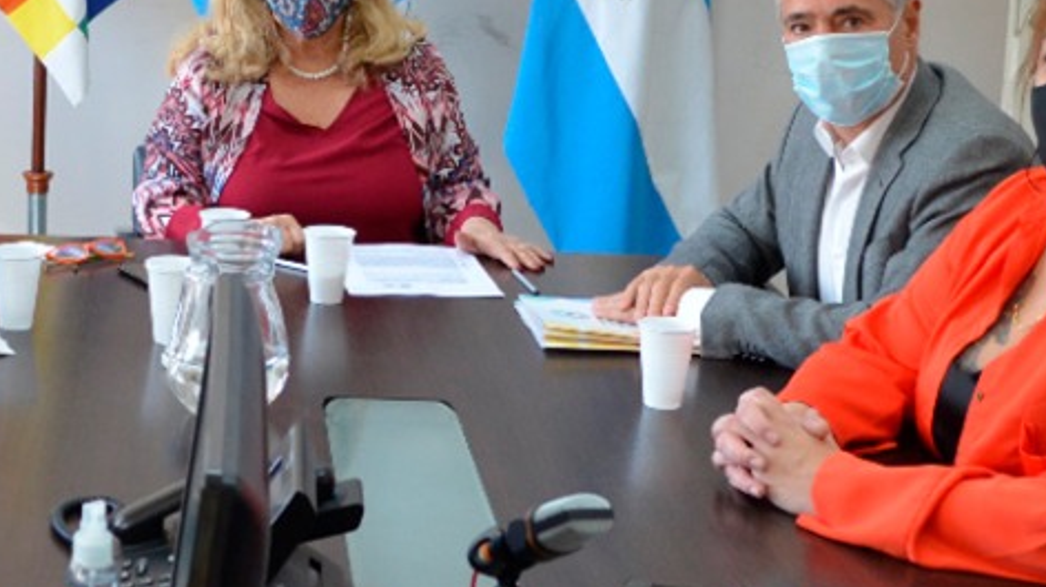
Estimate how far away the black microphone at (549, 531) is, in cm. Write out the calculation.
Edges: (469, 565), (613, 506)
Actual size parallel to the image plane ~ 9.4 cm
Size in the image = sqrt((613 - 469)**2 + (565 - 506)**2) = 156 px
Focal length ~ 2070 px
Distance = focal length * actual size / size in the image = 2070 * 9.4 / 156 = 124.7 cm
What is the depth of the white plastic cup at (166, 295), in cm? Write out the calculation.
Edges: (154, 255), (165, 346)
Actual size parallel to the image plane ~ 10.2 cm
Size in the image = sqrt((165 - 154)**2 + (346 - 255)**2) = 92 px
Distance = focal length * actual size / size in the image = 2070 * 10.2 / 92 = 229.5 cm
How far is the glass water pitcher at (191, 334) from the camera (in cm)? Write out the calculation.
Edges: (196, 229), (196, 408)
Actual size parallel to the image plane ~ 17.5 cm
Size in the image = 408 - 229 = 179 px
Distance = focal length * actual size / size in the image = 2070 * 17.5 / 179 = 202.4 cm
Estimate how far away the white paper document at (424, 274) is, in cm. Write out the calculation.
Edges: (346, 279), (496, 281)
Actual size parallel to the image plane ~ 19.6 cm
Size in the image = sqrt((496 - 346)**2 + (281 - 279)**2) = 150 px
Distance = focal length * actual size / size in the image = 2070 * 19.6 / 150 = 270.5 cm
